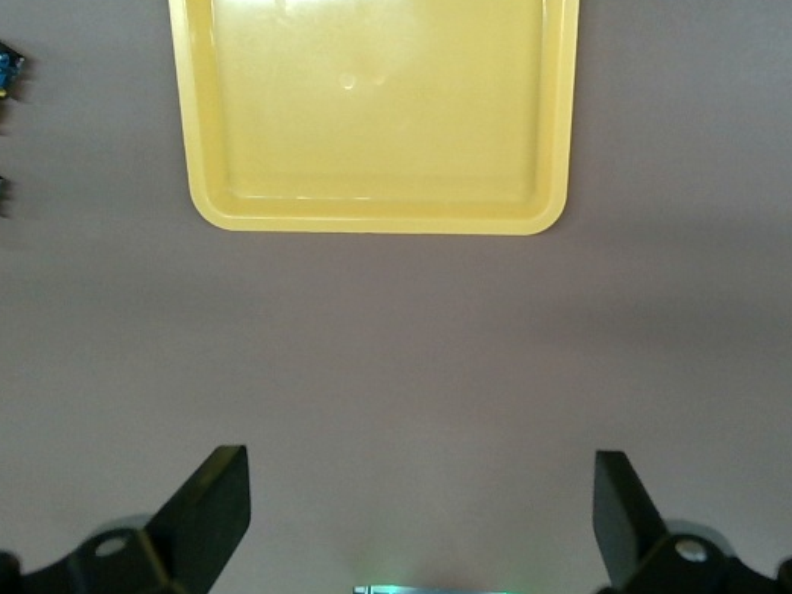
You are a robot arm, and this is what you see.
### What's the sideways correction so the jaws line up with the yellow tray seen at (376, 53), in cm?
I need to move sideways to line up with the yellow tray seen at (376, 53), and the move is 6 cm left.

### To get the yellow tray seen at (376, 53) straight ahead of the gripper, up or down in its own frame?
For pointing at the yellow tray seen at (376, 53), the required vertical shift in the gripper frame is up.

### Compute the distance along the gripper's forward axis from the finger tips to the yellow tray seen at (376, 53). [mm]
The forward distance from the fingertips along the tool axis to the yellow tray seen at (376, 53) is 376 mm.

